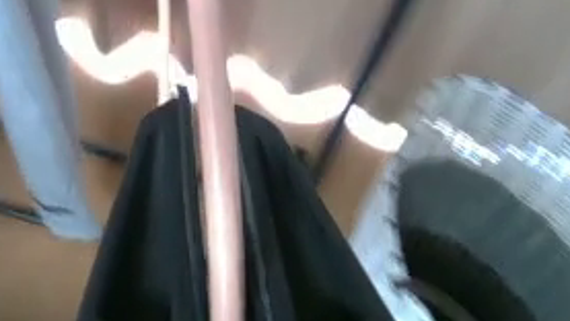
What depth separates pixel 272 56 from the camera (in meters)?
1.34

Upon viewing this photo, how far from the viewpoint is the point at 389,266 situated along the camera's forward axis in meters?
0.69

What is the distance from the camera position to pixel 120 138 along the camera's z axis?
1.22 m

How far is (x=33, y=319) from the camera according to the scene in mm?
1043

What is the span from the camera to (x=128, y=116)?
124.1 cm
